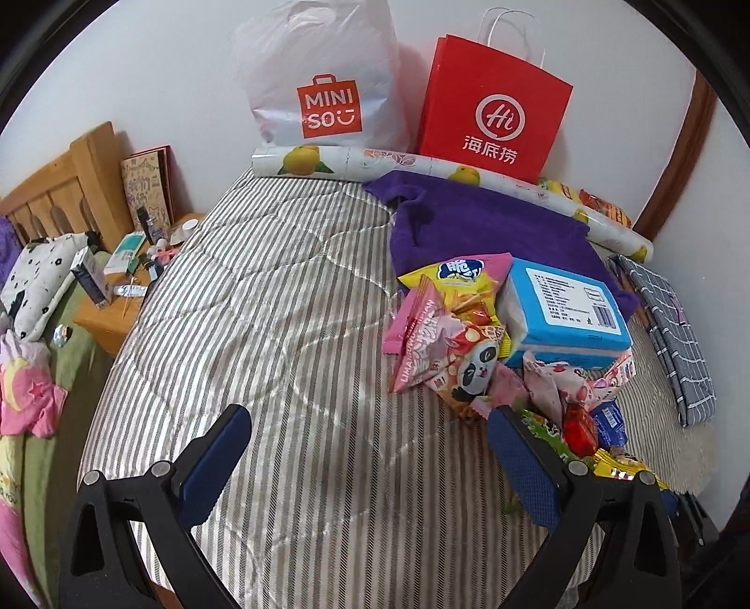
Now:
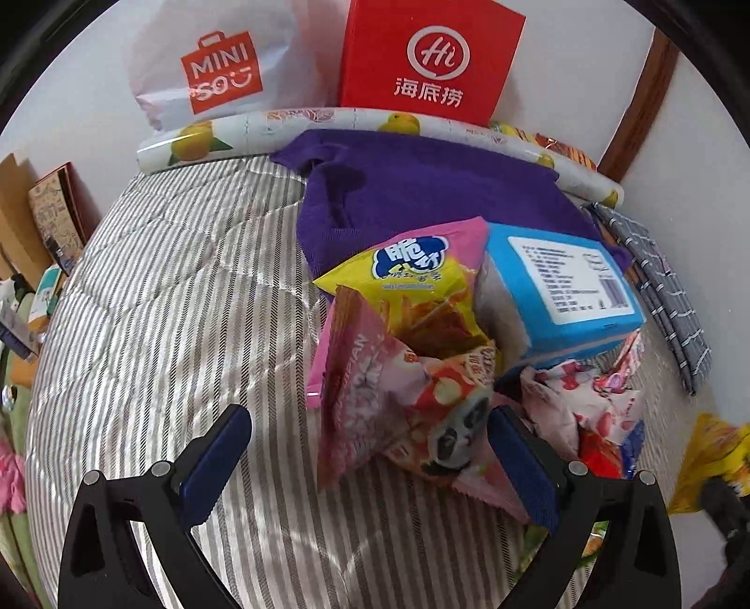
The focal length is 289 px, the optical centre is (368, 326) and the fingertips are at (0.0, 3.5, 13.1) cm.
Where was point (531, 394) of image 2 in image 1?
[529, 370]
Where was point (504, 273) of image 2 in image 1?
[517, 288]
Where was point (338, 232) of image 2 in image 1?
[416, 249]
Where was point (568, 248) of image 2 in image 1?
[572, 282]
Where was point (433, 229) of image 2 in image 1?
[478, 256]
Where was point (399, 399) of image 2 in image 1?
[446, 334]
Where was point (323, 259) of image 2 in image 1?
[406, 265]
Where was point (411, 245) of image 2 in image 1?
[462, 264]
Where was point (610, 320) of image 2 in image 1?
[595, 333]
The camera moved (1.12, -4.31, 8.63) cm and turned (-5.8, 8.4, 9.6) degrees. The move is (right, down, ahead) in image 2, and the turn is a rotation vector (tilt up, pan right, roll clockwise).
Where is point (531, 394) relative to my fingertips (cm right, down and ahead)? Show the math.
Same point in image 1: (529, 370)
Lens distortion: too large to triangulate
Depth by eye ≈ 13.6 cm
Right of the camera ≈ 8.8 cm
Down from the camera ≈ 3.7 cm
From the fingertips = (right, down, depth) - fingertips = (8.8, 3.7, 13.6) - (0.0, 3.5, 13.1) = (8.8, 0.2, 0.5) cm
Between the fingers? no
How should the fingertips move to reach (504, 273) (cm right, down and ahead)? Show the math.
Same point in image 1: (517, 288)
Lens distortion: too large to triangulate
Depth by eye ≈ 14.0 cm
Right of the camera ≈ 7.2 cm
Down from the camera ≈ -2.9 cm
From the fingertips = (right, down, depth) - fingertips = (7.2, -2.9, 14.0) - (0.0, 3.5, 13.1) = (7.2, -6.4, 0.9) cm
Between the fingers? no
